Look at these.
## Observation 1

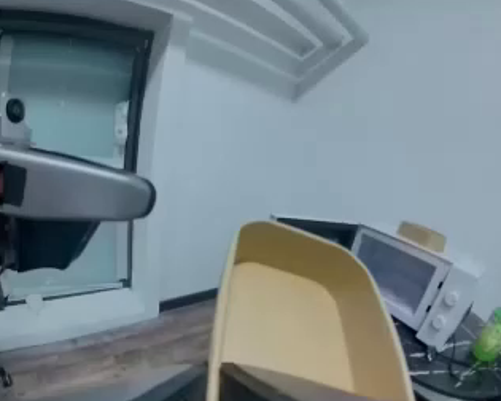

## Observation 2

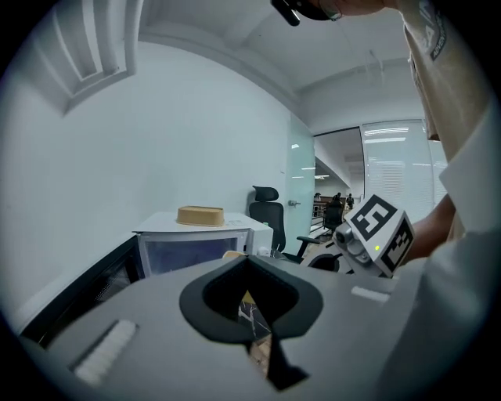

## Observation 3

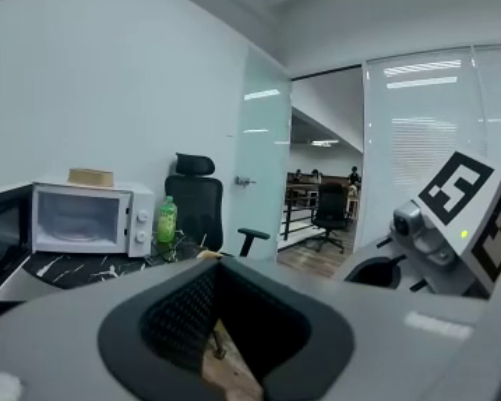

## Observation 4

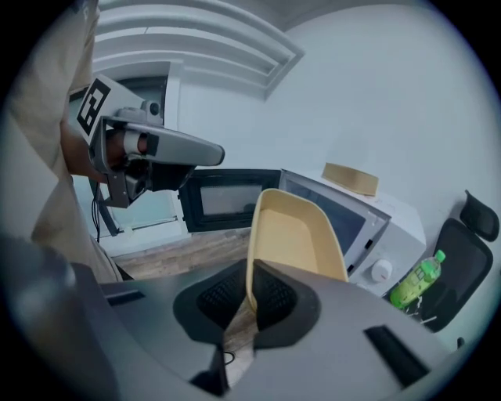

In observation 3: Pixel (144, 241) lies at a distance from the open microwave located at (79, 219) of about thirty-seven centimetres.
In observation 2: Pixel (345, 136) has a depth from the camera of two hundred thirty-one centimetres.
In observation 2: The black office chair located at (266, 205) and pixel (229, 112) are one hundred one centimetres apart.
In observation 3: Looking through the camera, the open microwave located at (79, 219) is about seventy-five centimetres away.
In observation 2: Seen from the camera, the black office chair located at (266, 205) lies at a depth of one hundred sixteen centimetres.
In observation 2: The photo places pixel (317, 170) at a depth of four hundred twenty-two centimetres.
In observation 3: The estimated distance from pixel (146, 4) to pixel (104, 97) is eighty-one centimetres.
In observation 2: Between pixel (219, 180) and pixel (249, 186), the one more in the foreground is pixel (219, 180).
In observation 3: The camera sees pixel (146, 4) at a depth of one hundred centimetres.
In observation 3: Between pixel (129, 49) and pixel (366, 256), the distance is one hundred sixty-two centimetres.
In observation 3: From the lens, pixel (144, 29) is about one hundred six centimetres away.
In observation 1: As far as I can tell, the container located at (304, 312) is eighteen centimetres from the camera.
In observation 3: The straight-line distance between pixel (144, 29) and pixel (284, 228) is two hundred ninety-three centimetres.
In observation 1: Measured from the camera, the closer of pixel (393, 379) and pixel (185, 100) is pixel (393, 379).
